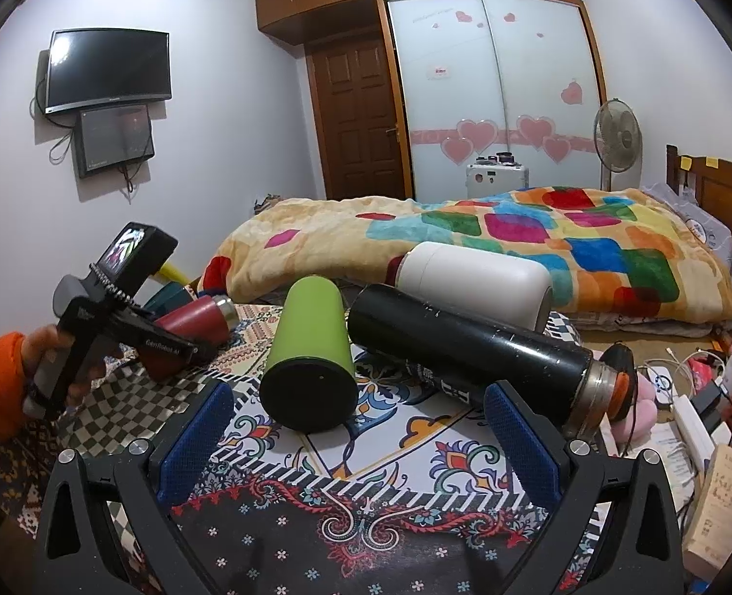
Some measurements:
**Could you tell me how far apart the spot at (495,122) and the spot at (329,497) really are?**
approximately 2.15 m

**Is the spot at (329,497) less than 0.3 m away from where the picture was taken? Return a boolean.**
true

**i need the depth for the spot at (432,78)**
approximately 1.61 m

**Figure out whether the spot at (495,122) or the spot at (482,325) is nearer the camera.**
the spot at (482,325)

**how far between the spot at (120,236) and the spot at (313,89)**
approximately 2.88 m

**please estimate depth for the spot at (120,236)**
approximately 0.21 m

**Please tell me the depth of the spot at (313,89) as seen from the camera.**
approximately 2.34 m

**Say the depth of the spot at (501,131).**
approximately 1.64 m

